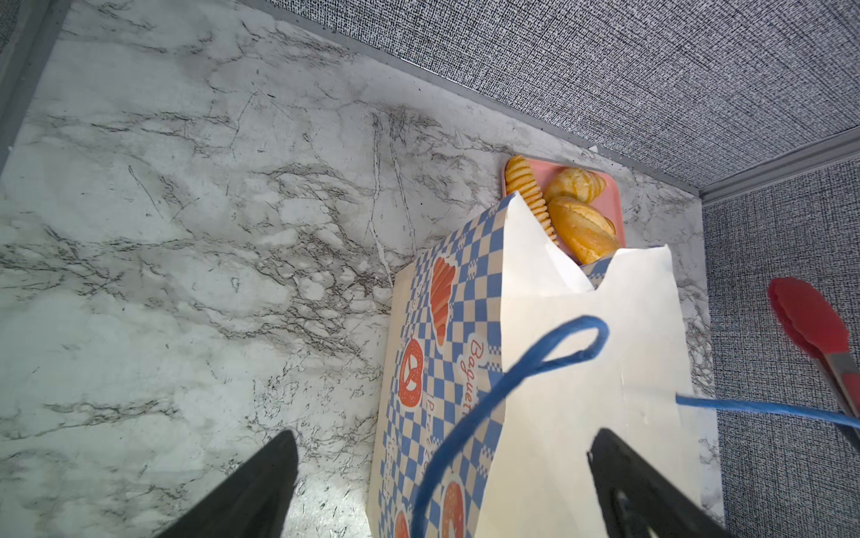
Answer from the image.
For the fingertips to be even with the paper bag at (494,286), the arm must advance 0.079 metres.
From the hand's current position, the paper bag at (494,286) is to the right.
Going by the hand-eye camera, the hand must shift toward the paper bag at (494,286) up.
